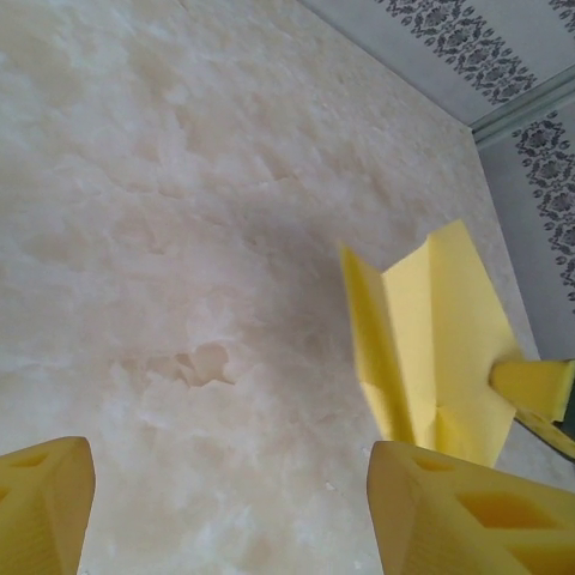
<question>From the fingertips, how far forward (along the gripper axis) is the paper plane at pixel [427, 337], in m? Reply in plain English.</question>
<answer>0.163 m.</answer>
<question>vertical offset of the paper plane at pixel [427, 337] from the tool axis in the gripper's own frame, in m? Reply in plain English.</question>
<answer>Move the gripper 0.070 m down.</answer>
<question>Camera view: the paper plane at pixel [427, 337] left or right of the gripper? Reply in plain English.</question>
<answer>Hmm, right.</answer>
